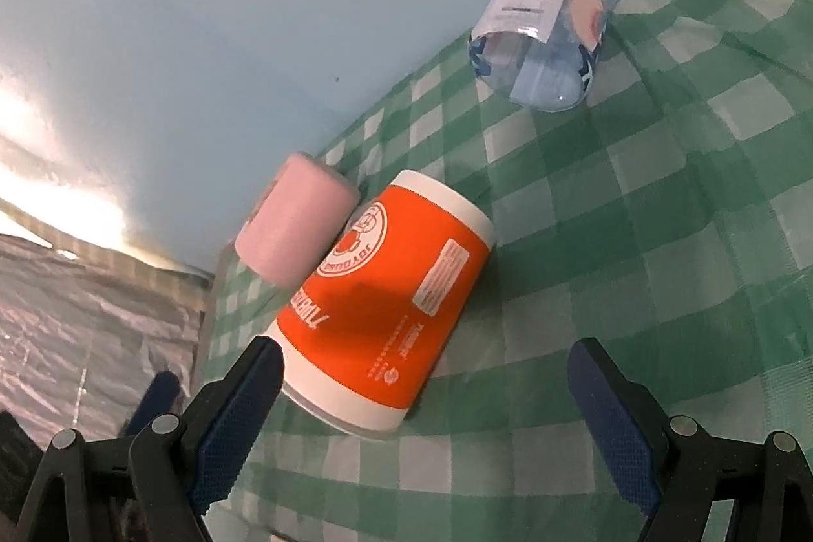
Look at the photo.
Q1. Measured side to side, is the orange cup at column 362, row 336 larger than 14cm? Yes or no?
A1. no

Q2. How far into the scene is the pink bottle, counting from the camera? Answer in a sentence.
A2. The camera sees the pink bottle at a depth of 28.4cm.

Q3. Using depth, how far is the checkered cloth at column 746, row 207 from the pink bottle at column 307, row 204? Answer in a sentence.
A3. The 3D distance between the checkered cloth at column 746, row 207 and the pink bottle at column 307, row 204 comes to 26.9cm.

